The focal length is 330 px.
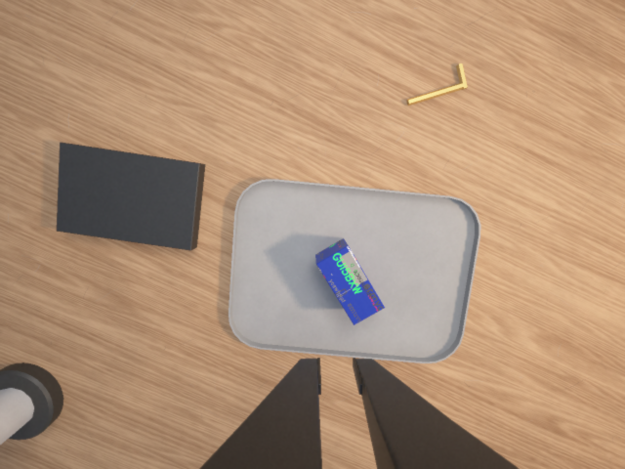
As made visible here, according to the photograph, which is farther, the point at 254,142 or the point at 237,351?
the point at 237,351

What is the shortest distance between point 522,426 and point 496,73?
425 mm

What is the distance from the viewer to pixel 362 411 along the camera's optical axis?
0.42 m

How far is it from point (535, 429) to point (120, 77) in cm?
64.3

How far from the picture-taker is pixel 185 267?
1.273ft

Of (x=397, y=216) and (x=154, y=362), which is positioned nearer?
(x=397, y=216)

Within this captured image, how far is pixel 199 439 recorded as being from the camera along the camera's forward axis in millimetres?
420

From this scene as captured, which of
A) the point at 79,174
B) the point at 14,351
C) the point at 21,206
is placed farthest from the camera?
the point at 14,351

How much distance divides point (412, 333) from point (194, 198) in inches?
11.58

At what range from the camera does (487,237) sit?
0.39 m

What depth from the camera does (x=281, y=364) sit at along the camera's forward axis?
0.41 meters

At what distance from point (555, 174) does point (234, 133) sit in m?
0.36

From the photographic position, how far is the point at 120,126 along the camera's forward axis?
1.198 feet

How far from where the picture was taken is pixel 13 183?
1.225 feet

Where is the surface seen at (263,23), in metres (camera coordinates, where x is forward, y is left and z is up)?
(0.351, 0.052, 0.222)

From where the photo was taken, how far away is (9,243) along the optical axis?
383mm

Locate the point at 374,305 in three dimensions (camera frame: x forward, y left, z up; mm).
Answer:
(342, -64, -73)
